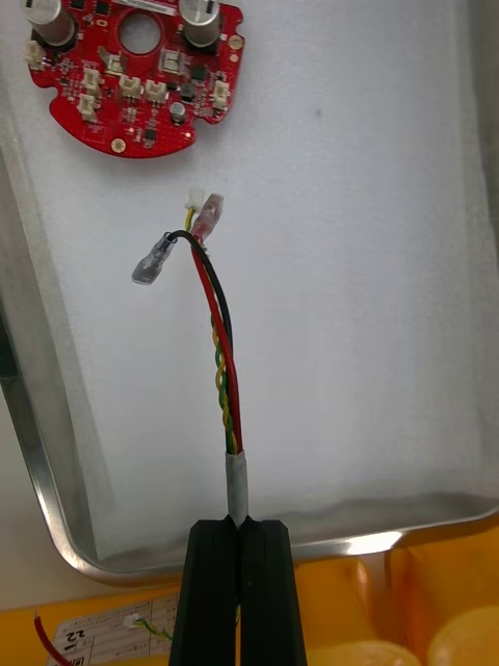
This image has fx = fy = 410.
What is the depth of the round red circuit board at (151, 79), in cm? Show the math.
True size ≈ 8.9 cm
Opposite edges: (33, 79), (236, 79)
Size in pixels = 236 − 33 = 203 px
Distance = focal length × true size ÷ size in pixels = 410 × 8.9 ÷ 203 = 18.0 cm
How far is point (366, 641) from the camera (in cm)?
19.0
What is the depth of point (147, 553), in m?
0.227
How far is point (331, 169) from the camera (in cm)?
20.0
